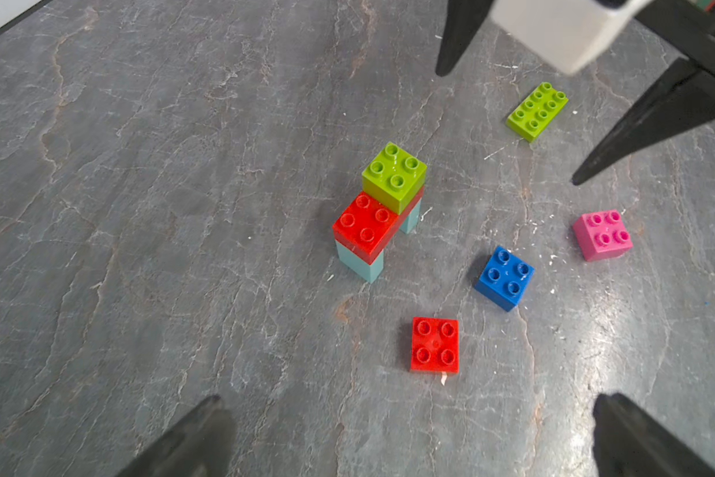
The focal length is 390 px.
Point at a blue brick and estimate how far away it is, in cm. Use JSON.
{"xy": [505, 278], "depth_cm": 28.5}
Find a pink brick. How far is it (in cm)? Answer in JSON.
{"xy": [602, 234], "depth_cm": 30.3}
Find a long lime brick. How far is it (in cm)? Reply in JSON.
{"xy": [544, 104], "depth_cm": 38.1}
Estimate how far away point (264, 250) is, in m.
0.301
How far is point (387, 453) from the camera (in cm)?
24.5
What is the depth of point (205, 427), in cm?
8.4
